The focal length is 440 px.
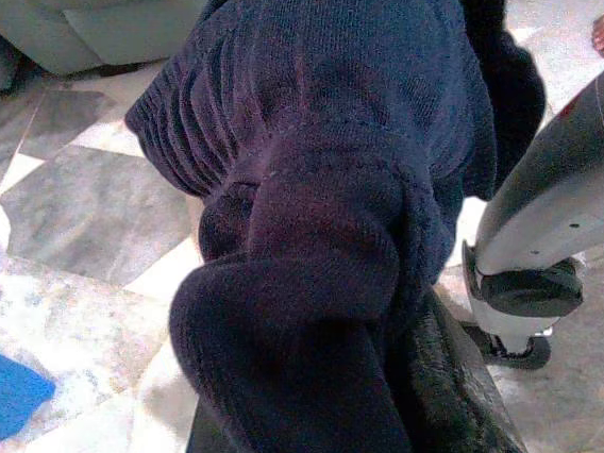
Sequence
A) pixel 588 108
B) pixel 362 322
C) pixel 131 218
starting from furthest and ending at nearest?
pixel 131 218 > pixel 588 108 > pixel 362 322

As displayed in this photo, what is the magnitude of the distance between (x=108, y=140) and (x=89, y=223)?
22.7cm

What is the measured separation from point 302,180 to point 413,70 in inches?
1.38

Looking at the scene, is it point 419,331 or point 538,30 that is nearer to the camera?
point 419,331

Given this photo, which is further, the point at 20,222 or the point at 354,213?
the point at 20,222

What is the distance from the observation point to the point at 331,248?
6.1cm

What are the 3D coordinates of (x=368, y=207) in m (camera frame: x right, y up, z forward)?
(0.010, 0.003, 0.064)

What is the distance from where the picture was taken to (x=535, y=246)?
0.335 meters

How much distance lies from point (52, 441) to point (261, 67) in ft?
2.924

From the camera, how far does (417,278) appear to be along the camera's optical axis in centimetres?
6.7

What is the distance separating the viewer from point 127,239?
91.0cm

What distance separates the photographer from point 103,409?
0.759m

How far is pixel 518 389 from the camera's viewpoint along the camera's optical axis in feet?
2.148

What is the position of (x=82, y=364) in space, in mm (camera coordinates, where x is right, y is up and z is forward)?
(-413, -259, 803)

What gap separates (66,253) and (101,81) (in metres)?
0.506

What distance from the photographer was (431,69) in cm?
8.6

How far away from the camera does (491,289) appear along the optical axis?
40.0 centimetres

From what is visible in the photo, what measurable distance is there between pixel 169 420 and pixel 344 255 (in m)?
0.783

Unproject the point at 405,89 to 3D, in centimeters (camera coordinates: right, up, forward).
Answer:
(2.0, 2.6, 8.1)

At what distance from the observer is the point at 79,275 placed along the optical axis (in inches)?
34.96

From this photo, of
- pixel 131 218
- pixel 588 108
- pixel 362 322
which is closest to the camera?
pixel 362 322

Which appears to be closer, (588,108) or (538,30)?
(588,108)

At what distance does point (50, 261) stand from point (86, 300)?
0.141 metres
